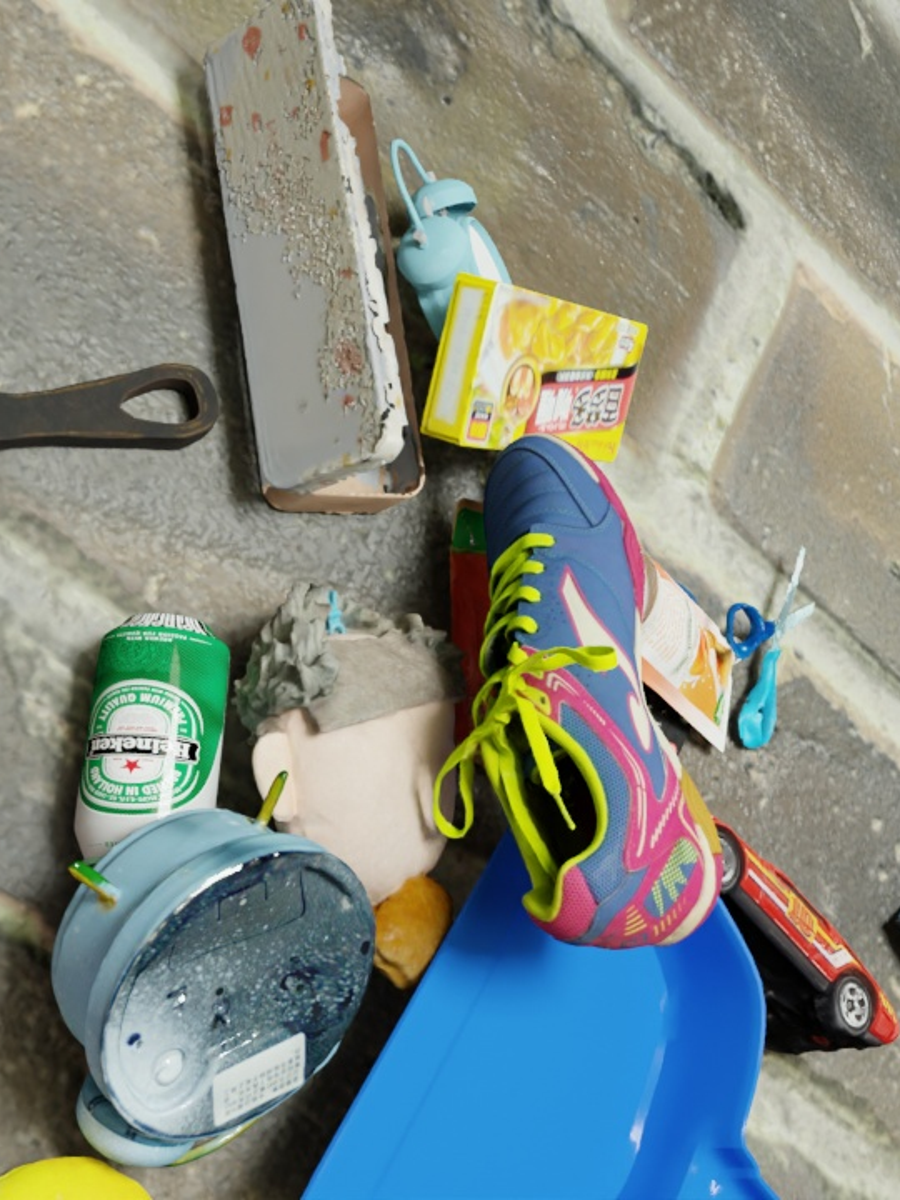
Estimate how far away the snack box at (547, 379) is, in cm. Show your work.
Edge pixels: (436, 352), (630, 403)
Real size across the line of sight ≈ 9.8 cm
Size in pixels = √((630 - 436)² + (403 - 352)²) = 201 px
Focal length ≈ 1530 px
Distance = focal length × real size / size in pixels = 1530 × 9.8 / 201 = 74.6 cm
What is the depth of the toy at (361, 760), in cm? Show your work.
Edge pixels: (409, 614), (396, 986)
Real size across the line of sight ≈ 16.0 cm
Size in pixels = √((409 - 396)² + (986 - 614)²) = 372 px
Distance = focal length × real size / size in pixels = 1530 × 16.0 / 372 = 65.8 cm
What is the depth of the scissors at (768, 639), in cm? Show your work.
Edge pixels: (804, 546), (740, 744)
Real size across the line of sight ≈ 11.6 cm
Size in pixels = √((804 - 740)² + (744 - 546)²) = 208 px
Distance = focal length × real size / size in pixels = 1530 × 11.6 / 208 = 85.3 cm
